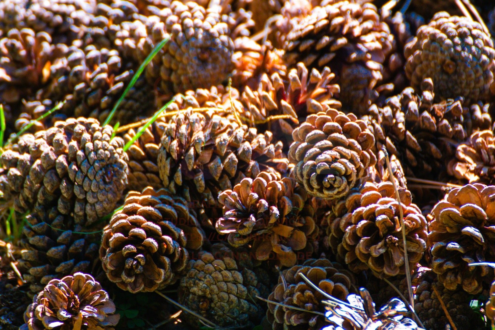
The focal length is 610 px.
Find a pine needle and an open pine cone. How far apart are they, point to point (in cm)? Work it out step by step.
Pine needle: pixel (402, 230), depth ≈ 30.1 cm
Open pine cone: pixel (149, 240), depth ≈ 31.0 cm
Offset across the image ≈ 12.7 cm
Depth offset = 31.0 − 30.1 = 0.9 cm
Straight-line distance = √(offset across the image² + depth offset²) = √(12.7² + 0.9²) = 12.7 cm
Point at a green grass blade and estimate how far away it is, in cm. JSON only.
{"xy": [135, 78], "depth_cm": 37.8}
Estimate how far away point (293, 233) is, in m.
0.322
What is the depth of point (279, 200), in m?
0.317
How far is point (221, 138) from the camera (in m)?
0.327
